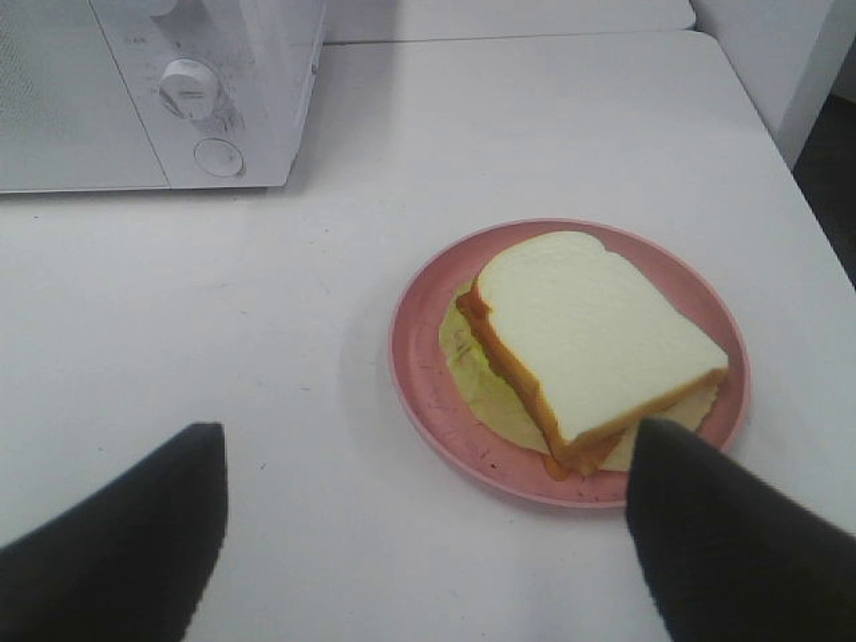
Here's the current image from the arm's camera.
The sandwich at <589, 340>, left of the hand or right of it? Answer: Right.
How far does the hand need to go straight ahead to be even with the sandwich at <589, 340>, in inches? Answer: About 9.4in.
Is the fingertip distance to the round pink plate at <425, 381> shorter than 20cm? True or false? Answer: False.
